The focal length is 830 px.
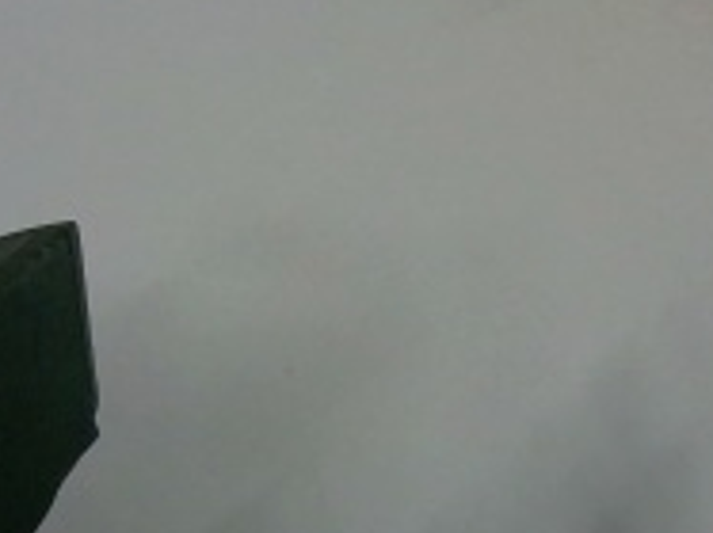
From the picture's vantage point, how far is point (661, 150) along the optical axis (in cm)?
20.0

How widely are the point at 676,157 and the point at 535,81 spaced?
4.0 cm

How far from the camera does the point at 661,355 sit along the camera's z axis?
0.160 m

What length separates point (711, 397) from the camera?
0.156m

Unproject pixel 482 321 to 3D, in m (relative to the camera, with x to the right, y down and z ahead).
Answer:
(0.024, 0.010, 0.157)

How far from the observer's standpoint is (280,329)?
0.148 m

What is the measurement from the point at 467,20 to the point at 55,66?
0.105 m

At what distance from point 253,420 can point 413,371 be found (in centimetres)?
2.9

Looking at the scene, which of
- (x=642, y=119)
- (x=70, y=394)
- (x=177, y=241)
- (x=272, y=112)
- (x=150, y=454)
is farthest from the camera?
(x=642, y=119)

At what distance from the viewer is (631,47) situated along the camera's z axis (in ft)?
0.744

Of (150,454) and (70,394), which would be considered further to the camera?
(150,454)

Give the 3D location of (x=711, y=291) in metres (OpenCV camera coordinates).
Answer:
(0.076, 0.005, 0.173)

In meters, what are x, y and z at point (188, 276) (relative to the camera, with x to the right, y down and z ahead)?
(-0.030, 0.002, 0.152)

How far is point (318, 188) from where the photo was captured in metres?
0.171

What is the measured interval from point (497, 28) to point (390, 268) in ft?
0.304

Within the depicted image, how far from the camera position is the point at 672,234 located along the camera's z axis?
7.17 inches

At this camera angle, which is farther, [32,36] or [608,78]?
[608,78]

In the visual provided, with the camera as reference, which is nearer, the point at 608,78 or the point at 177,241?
the point at 177,241

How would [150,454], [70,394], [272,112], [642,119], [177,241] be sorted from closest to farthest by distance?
1. [70,394]
2. [150,454]
3. [177,241]
4. [272,112]
5. [642,119]

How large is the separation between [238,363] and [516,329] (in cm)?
5.3

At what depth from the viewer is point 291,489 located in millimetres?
130

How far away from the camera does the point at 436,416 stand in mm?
143

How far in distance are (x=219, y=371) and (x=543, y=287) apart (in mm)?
66
